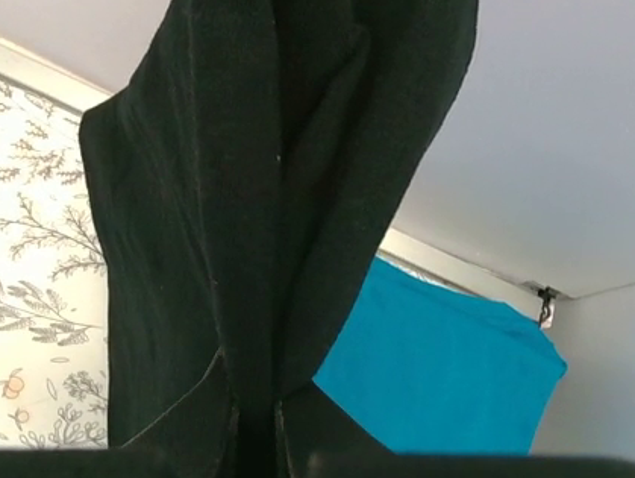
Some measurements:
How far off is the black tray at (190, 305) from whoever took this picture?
I can't spot any black tray.
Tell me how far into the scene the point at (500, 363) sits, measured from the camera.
It's 16.6 inches away.
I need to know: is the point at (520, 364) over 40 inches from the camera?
No.
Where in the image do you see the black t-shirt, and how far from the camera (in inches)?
(252, 199), 4.1 inches
